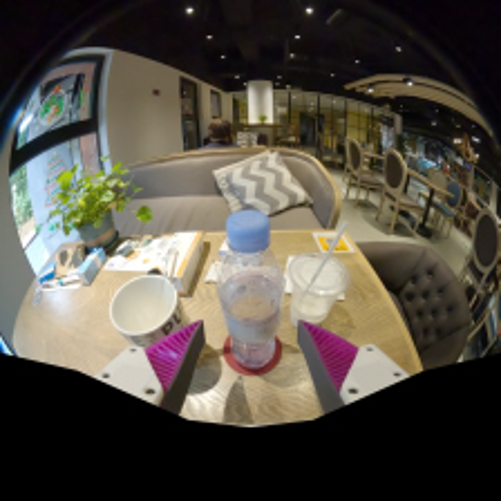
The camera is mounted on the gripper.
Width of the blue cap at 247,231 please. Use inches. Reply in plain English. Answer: A grasp on the blue cap at 247,231 requires a jaw opening of about 1.2 inches.
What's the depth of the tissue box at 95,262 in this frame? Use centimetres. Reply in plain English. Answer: The tissue box at 95,262 sits 40.3 centimetres from the camera.
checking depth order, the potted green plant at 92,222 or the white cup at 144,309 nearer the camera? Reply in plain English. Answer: Between the potted green plant at 92,222 and the white cup at 144,309, the one that comes first in depth is the white cup.
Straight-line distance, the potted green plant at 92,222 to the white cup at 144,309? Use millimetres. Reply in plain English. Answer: The distance from the potted green plant at 92,222 to the white cup at 144,309 is 397 millimetres.
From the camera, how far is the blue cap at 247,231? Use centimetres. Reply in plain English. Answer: Along the camera's viewing axis, the blue cap at 247,231 is 13.4 centimetres out.
